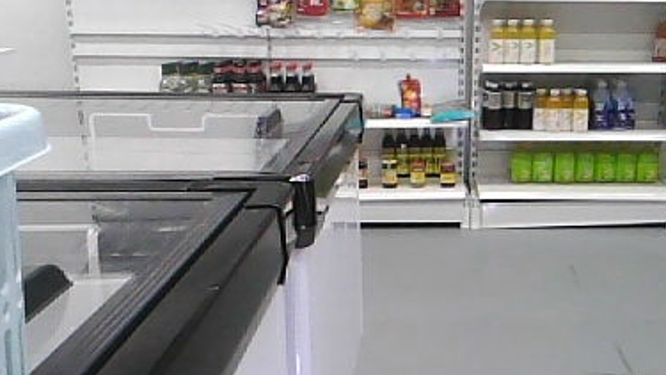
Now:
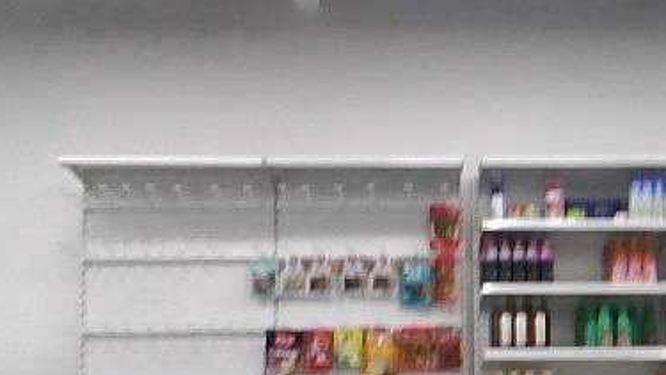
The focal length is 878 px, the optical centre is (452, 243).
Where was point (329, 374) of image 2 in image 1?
[324, 16]
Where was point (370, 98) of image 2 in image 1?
out of view
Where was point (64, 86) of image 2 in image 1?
out of view
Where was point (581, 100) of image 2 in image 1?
out of view
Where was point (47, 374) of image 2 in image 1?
[31, 7]
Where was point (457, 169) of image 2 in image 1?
out of view
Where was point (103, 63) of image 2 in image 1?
out of view
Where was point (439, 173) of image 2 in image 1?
out of view
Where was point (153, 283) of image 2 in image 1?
out of view
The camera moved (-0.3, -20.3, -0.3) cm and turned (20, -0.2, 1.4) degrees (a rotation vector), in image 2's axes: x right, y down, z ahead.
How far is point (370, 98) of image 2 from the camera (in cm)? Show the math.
Same point in image 1: out of view, so can't triangulate
Depth by eye ≈ 450.6 cm
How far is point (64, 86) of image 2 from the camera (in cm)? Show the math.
Same point in image 1: out of view, so can't triangulate
Depth by eye ≈ 455.4 cm
